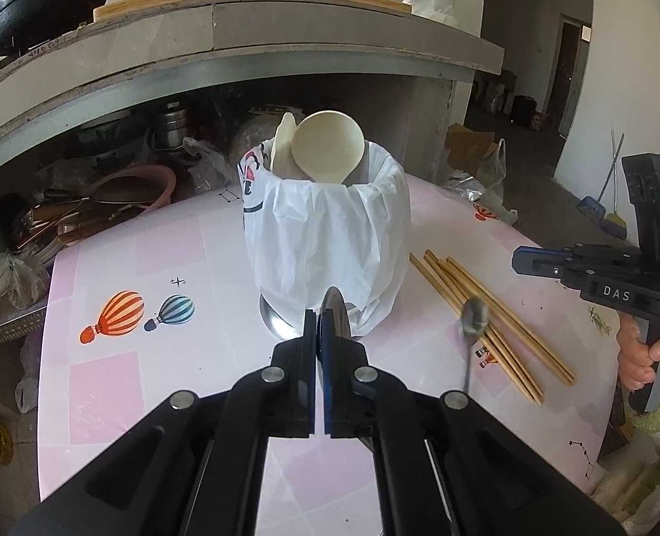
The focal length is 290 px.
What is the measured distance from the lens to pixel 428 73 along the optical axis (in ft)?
1.449

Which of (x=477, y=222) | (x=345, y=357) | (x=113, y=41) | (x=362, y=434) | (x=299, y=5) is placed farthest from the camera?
(x=477, y=222)

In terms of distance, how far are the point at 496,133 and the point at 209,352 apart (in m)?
3.545

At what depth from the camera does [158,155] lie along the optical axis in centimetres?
61.9

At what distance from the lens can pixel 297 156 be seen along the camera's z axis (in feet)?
0.723

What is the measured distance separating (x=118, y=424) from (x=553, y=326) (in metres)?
0.502

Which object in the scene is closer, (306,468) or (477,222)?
(306,468)

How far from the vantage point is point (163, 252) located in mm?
335

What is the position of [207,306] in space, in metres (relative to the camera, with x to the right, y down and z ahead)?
(-0.132, 0.043, 0.291)

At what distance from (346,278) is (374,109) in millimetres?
552

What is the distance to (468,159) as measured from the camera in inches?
40.30

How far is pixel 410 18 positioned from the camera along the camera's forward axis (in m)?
0.299

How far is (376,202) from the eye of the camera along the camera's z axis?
16.0 cm

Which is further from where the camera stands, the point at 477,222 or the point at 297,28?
the point at 477,222

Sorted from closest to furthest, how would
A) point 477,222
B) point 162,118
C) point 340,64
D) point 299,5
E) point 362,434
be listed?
point 362,434 < point 299,5 < point 340,64 < point 477,222 < point 162,118

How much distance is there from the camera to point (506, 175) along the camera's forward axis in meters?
1.814

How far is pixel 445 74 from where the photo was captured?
0.459 metres

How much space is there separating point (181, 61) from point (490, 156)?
53.52 inches

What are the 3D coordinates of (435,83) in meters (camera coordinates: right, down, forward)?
(0.221, -0.370, 0.473)

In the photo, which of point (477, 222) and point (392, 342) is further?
point (477, 222)

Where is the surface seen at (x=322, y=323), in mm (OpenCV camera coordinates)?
(-3, 22, 114)

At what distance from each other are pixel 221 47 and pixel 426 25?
32.1 centimetres

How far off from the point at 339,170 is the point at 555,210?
2.079 m
